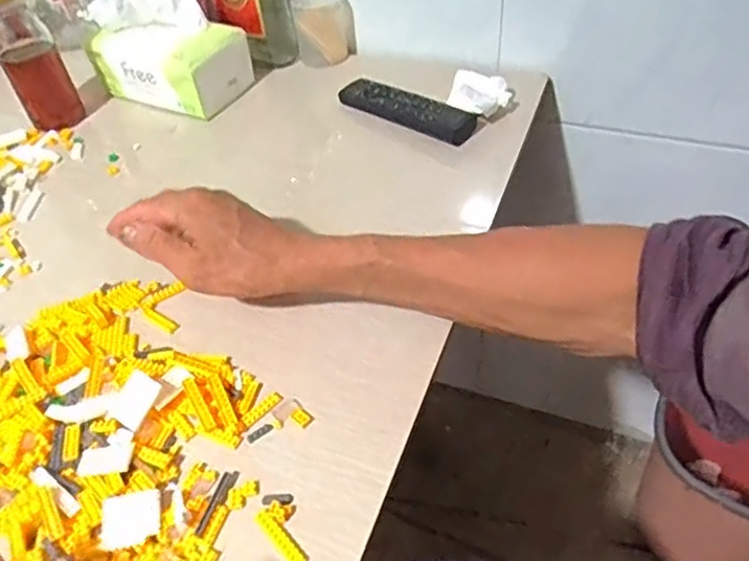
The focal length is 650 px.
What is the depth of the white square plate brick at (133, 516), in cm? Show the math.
Opposite edges: (101, 520), (160, 520)
Physical size across the view ≈ 3.3 cm
Apparent size = 160 − 101 = 59 px
Distance = focal length × physical size / apparent size = 650 × 3.3 / 59 = 36.4 cm
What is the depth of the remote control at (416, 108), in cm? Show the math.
Opposite edges: (345, 86), (473, 133)
Physical size across the view ≈ 13.2 cm
Apparent size = √((473 − 345)² + (133 − 86)²) = 136 px
Distance = focal length × physical size / apparent size = 650 × 13.2 / 136 = 63.1 cm
